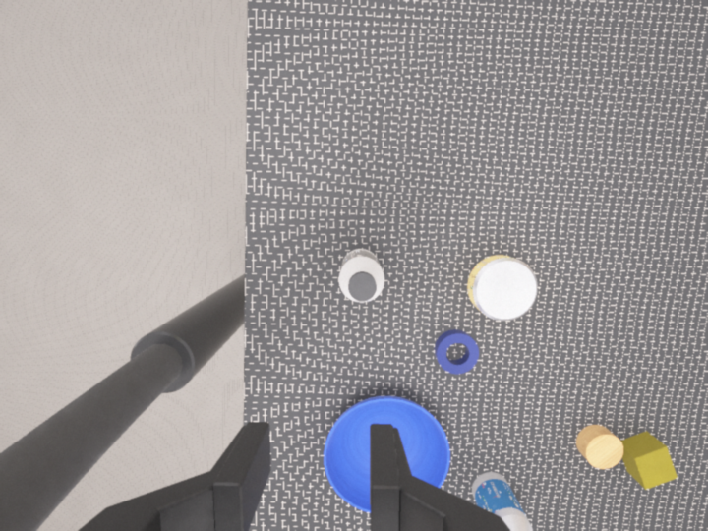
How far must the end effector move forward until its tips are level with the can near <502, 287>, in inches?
About 15.8 inches.
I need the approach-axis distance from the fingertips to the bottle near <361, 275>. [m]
About 0.293 metres.
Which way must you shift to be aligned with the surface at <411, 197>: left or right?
Right.
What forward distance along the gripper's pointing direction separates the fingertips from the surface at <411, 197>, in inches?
About 17.0 inches.
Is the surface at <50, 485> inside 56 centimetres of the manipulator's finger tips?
Yes.
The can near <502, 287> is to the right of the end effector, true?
Yes.
